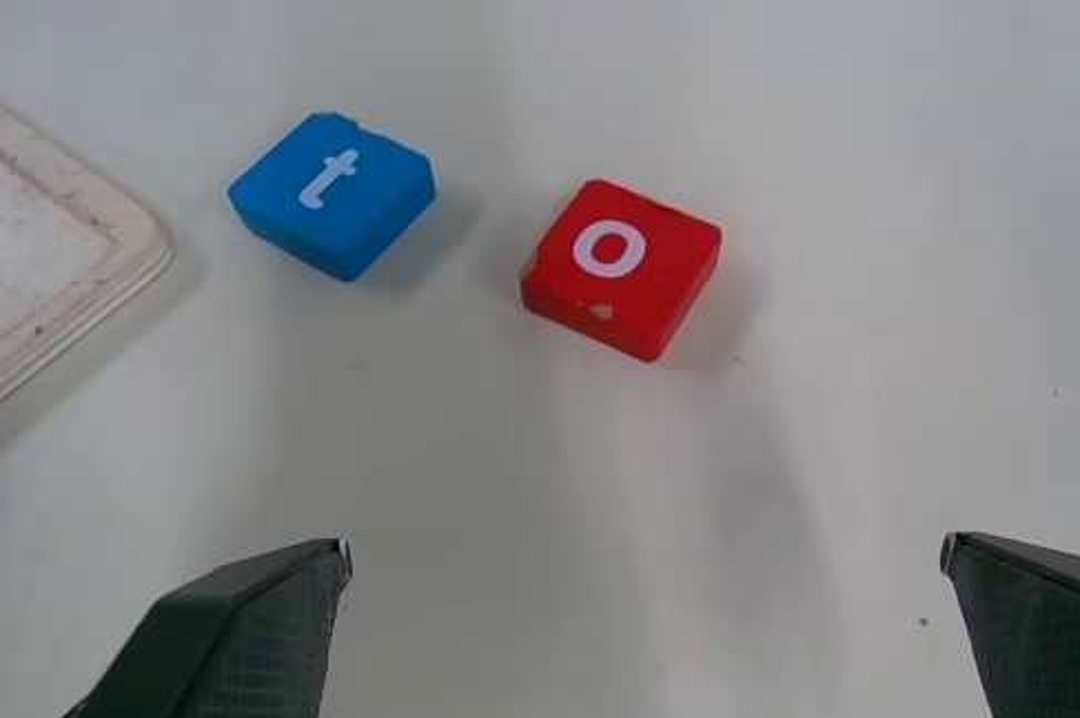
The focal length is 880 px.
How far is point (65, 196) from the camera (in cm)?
19.5
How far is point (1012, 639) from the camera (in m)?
0.09
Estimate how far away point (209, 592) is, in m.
0.08
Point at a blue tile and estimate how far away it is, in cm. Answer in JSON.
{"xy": [338, 189], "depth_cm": 18.5}
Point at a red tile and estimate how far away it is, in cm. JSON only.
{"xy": [624, 262], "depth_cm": 17.8}
